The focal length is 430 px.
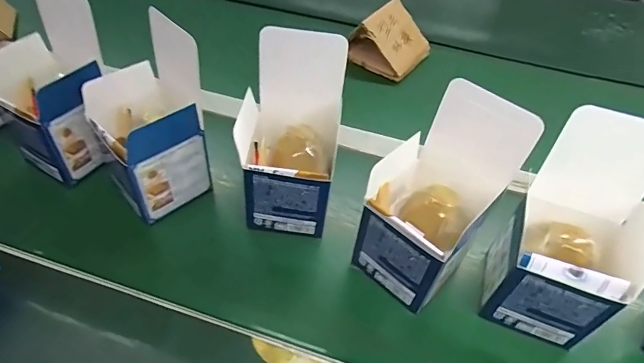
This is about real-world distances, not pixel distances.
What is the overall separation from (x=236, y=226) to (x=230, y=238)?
0.021 metres

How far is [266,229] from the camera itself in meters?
0.452

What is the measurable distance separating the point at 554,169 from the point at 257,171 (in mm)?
257

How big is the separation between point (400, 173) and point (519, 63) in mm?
546

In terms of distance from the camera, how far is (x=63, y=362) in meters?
0.394

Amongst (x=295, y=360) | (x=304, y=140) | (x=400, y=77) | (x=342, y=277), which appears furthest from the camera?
(x=400, y=77)

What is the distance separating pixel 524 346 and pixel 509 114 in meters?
0.221

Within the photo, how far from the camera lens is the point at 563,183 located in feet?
1.211

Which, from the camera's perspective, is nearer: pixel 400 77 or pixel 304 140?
pixel 304 140

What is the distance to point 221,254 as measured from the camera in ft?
1.784

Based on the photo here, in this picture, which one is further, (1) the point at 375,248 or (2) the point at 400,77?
(2) the point at 400,77

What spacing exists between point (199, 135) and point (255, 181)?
0.255 feet

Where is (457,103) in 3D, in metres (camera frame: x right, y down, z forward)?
(0.112, -0.065, 0.355)

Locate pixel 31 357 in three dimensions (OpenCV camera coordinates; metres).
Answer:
(-0.256, 0.155, 0.375)

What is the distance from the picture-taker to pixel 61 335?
15.10 inches

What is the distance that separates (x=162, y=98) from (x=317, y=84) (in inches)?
7.19

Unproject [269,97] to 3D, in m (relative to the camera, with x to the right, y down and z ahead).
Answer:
(-0.053, -0.084, 0.428)

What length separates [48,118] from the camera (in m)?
0.409

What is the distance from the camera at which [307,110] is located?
428mm

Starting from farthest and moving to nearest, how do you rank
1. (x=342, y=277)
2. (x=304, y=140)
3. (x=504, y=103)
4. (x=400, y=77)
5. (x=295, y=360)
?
(x=400, y=77), (x=342, y=277), (x=304, y=140), (x=295, y=360), (x=504, y=103)

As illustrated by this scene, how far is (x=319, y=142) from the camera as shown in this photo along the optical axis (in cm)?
41.8

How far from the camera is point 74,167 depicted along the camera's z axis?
460 millimetres

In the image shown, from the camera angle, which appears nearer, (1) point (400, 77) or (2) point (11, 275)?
(2) point (11, 275)
